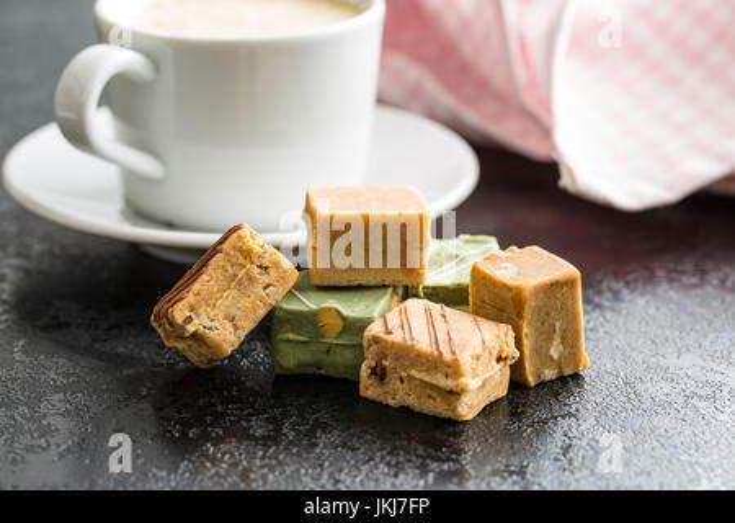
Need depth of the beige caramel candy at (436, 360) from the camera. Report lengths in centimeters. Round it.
Around 36 centimetres.
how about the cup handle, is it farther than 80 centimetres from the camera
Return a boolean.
false
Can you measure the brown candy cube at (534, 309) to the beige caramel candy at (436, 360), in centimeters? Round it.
Straight line: 3 centimetres.
